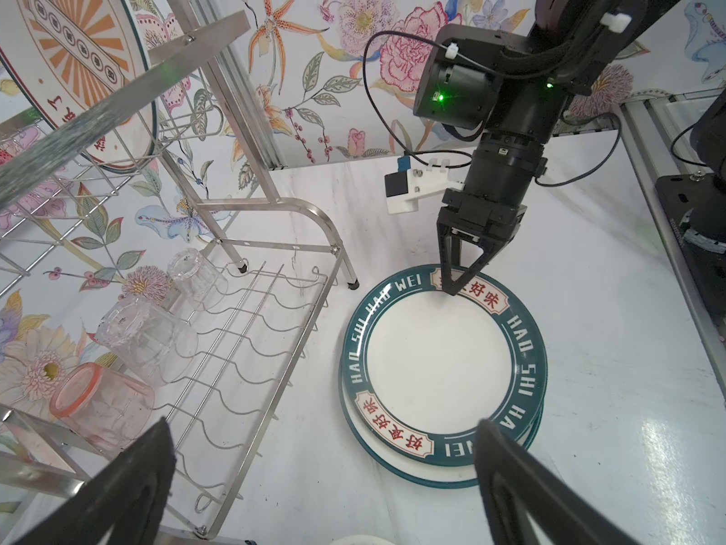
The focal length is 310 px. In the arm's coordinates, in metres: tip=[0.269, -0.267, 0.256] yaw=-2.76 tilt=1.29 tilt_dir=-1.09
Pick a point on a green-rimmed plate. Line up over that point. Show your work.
Green-rimmed plate: at (444, 358)
Where the gripper would land: below the picture
Offset right in the picture ~ 0.063 m
Offset up in the picture ~ 0.141 m
Picture right, in the arm's axes = (cos(yaw), sin(yaw)) = (cos(-2.76), sin(-2.76)) = (-0.928, -0.372)
Picture up, in the arm's axes = (-sin(yaw), cos(yaw)) = (0.372, -0.928)
Move = offset right * picture right + offset up * picture up = 0.063 * (-0.928, -0.372) + 0.141 * (0.372, -0.928) = (-0.006, -0.154) m
Goal = tip + move = (0.269, -0.267) + (-0.006, -0.154) = (0.263, -0.421) m
Distance to move = sqrt((-0.006)**2 + (-0.154)**2) = 0.154 m
Already lined up (within 0.02 m)? 0.154 >= 0.02, so no
